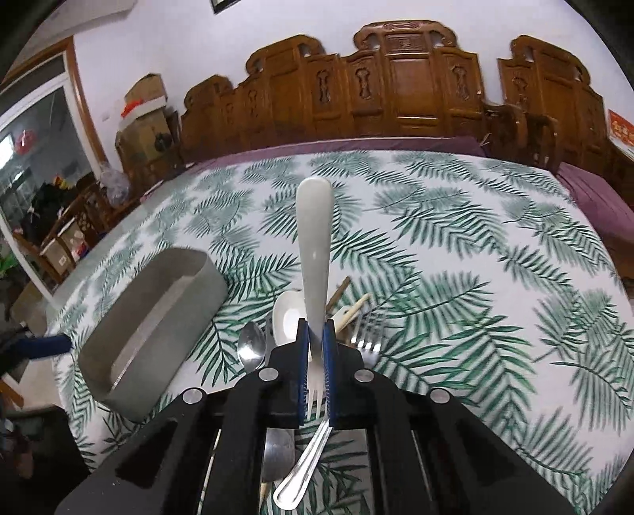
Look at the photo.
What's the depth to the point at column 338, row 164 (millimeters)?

roughly 521 millimeters

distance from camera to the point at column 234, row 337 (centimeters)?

roughly 22.9 centimeters

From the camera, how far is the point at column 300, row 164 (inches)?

roughly 22.8 inches

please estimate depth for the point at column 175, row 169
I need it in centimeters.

roughly 166.6 centimeters

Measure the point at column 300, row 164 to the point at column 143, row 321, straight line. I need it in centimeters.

roughly 49.7 centimeters

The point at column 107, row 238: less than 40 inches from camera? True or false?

true

